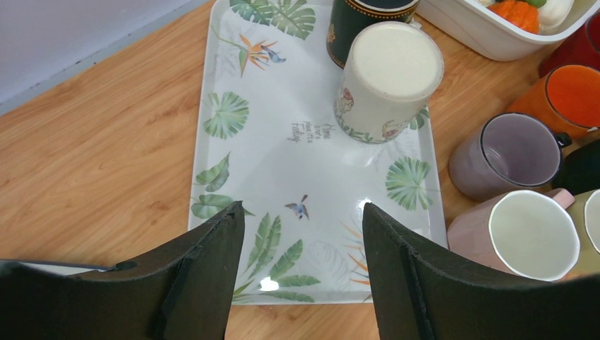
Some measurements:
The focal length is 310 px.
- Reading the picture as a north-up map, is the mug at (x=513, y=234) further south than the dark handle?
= yes
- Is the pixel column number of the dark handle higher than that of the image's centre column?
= yes
